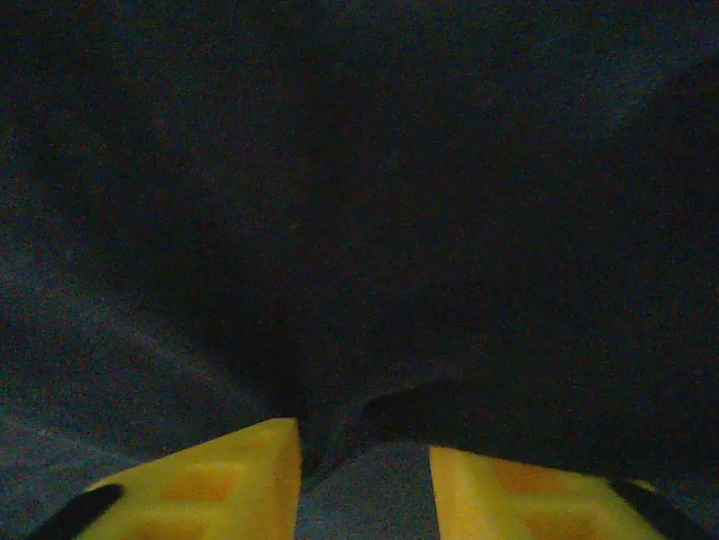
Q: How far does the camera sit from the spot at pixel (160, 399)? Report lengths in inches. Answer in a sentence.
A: The estimated depth of the spot at pixel (160, 399) from the camera is 4.6 inches.
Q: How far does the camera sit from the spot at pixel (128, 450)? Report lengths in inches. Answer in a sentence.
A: The estimated depth of the spot at pixel (128, 450) from the camera is 5.0 inches.
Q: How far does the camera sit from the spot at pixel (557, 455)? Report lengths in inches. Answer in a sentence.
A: The estimated depth of the spot at pixel (557, 455) from the camera is 2.8 inches.
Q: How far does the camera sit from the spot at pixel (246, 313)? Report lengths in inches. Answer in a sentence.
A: The estimated depth of the spot at pixel (246, 313) from the camera is 4.1 inches.
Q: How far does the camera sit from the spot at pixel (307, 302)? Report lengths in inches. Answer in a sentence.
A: The estimated depth of the spot at pixel (307, 302) from the camera is 3.9 inches.
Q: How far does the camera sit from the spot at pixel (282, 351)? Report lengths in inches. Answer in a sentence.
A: The estimated depth of the spot at pixel (282, 351) from the camera is 4.1 inches.
